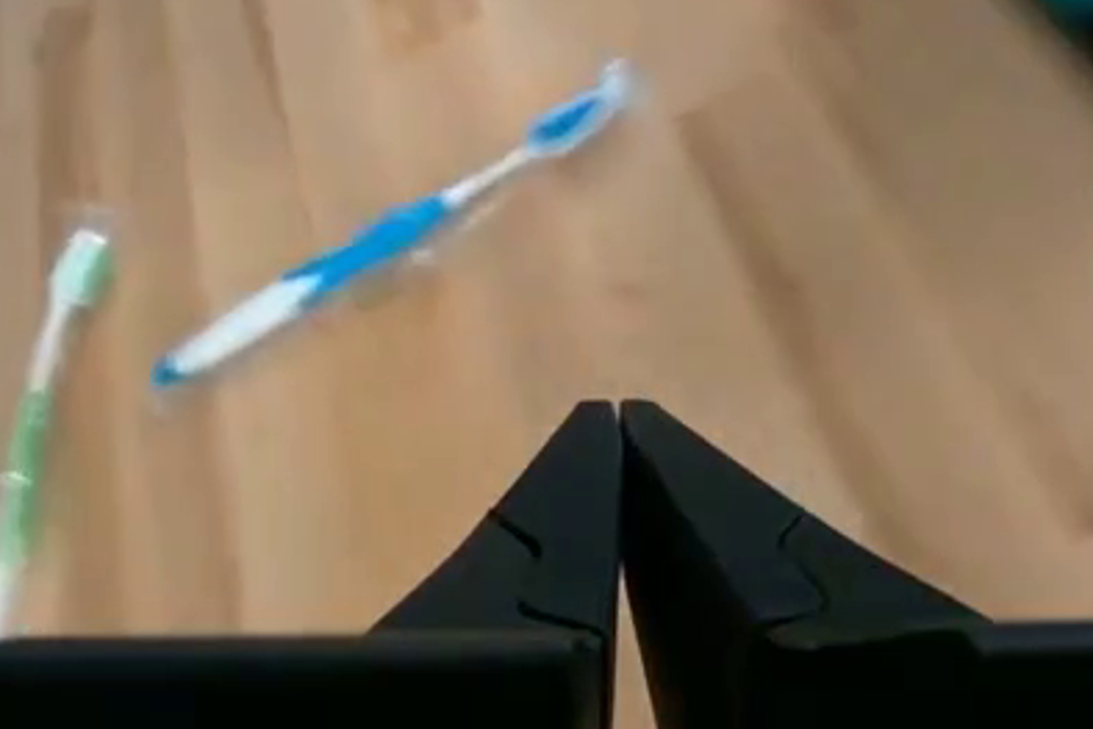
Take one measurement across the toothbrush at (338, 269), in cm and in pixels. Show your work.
Actual size ≈ 19.5 cm
Endpoints: (157, 387), (630, 82)
Apparent size = √((630 - 157)² + (387 - 82)²) = 563 px
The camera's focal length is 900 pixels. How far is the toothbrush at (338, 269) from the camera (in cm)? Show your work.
Depth = focal length · actual size / apparent size = 900 · 19.5 / 563 = 31.2 cm
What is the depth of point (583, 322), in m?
0.267
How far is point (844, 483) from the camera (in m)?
0.223
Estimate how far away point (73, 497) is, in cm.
31.4
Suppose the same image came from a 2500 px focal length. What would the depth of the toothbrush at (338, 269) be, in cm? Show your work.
Depth = focal length · actual size / apparent size = 2500 · 19.5 / 563 = 86.6 cm
